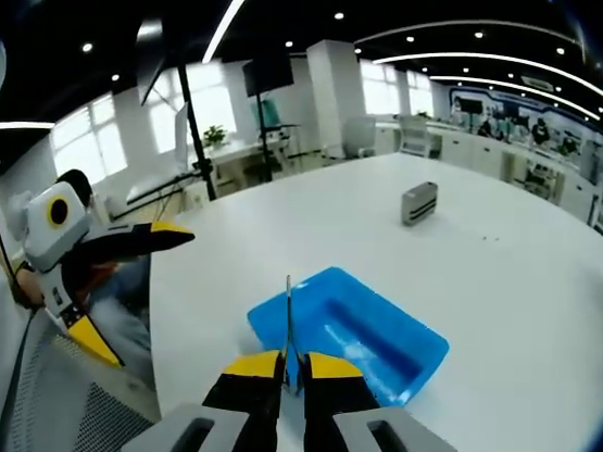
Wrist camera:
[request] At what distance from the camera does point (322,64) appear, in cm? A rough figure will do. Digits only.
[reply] 341
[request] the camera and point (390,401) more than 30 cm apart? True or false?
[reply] False
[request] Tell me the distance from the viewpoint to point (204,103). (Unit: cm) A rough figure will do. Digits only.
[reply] 342
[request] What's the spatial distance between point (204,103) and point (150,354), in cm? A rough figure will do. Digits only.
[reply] 426
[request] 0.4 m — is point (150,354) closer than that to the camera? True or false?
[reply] True
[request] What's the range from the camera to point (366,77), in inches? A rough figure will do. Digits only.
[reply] 169
